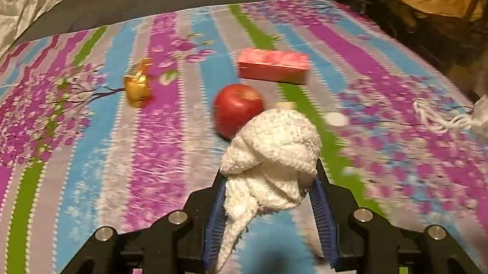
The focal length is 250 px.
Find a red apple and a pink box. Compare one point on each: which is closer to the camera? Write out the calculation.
Red apple: at (236, 108), depth ≈ 34.1 cm
Pink box: at (272, 64), depth ≈ 47.0 cm
Compare the depths: 34.1 < 47.0
Answer: red apple
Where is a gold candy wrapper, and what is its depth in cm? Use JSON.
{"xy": [137, 86], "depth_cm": 39.7}
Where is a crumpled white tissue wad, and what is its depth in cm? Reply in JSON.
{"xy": [275, 153], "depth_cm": 9.6}
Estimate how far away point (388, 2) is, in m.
1.347
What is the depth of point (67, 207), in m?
0.228
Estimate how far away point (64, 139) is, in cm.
31.4
